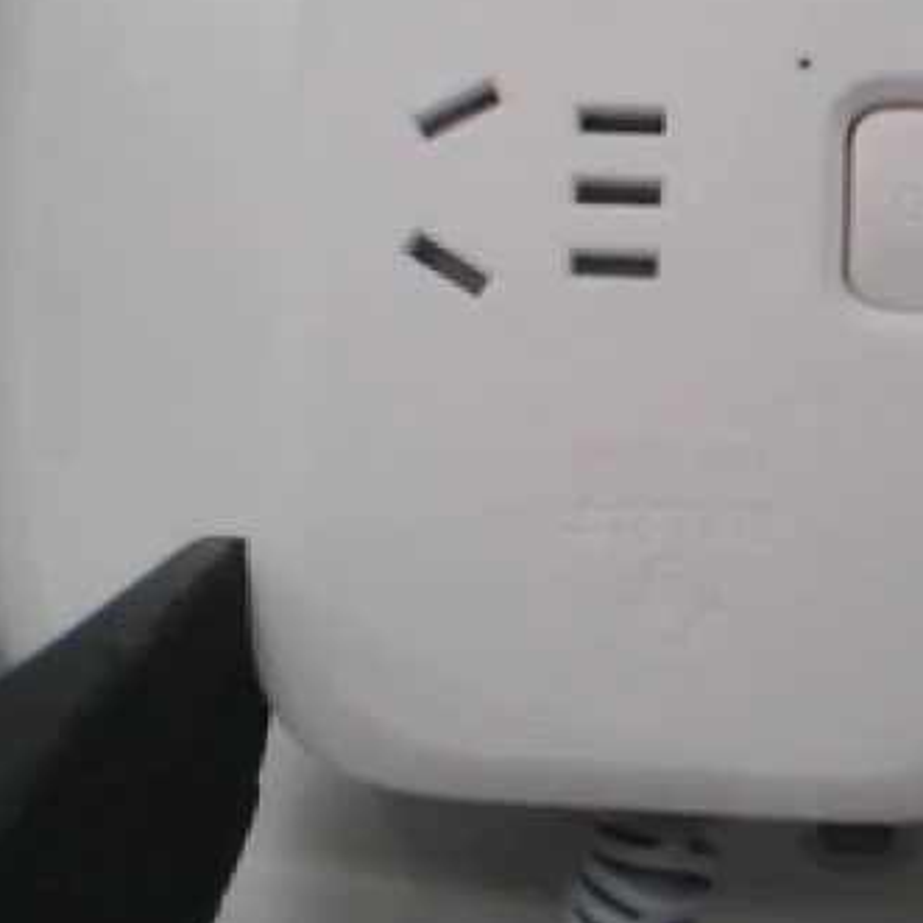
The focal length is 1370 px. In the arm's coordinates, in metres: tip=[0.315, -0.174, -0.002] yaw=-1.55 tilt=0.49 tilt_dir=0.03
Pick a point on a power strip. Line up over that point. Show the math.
Power strip: at (681, 492)
Where the gripper would land: (675, 685)
Offset right in the image ≈ 0.000 m
Offset up in the image ≈ 0.017 m
Image right, in the arm's axes = (cos(yaw), sin(yaw)) = (cos(-1.55), sin(-1.55)) = (0.021, -1.000)
Image up, in the arm's axes = (-sin(yaw), cos(yaw)) = (1.000, 0.021)
Move = offset right × image right + offset up × image up = 0.000 × (0.021, -1.000) + 0.017 × (1.000, 0.021) = (0.017, 0.000) m
Goal = tip + move = (0.315, -0.174) + (0.017, 0.000) = (0.332, -0.174) m
Length of the move = √(0.017² + 0.000²) = 0.017 m
Lined up to begin with (within 0.02 m)? 0.017 < 0.02, so yes
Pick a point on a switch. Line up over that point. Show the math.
Switch: at (913, 157)
Where the gripper would land: (675, 685)
Offset right in the image ≈ 0.020 m
Offset up in the image ≈ 0.045 m
Image right, in the arm's axes = (cos(yaw), sin(yaw)) = (cos(-1.55), sin(-1.55)) = (0.021, -1.000)
Image up, in the arm's axes = (-sin(yaw), cos(yaw)) = (1.000, 0.021)
Move = offset right × image right + offset up × image up = 0.020 × (0.021, -1.000) + 0.045 × (1.000, 0.021) = (0.045, -0.019) m
Goal = tip + move = (0.315, -0.174) + (0.045, -0.019) = (0.360, -0.193) m
Length of the move = √(0.045² + (-0.019)²) = 0.049 m
Lined up to begin with (within 0.02 m)? 0.049 ≥ 0.02, so no
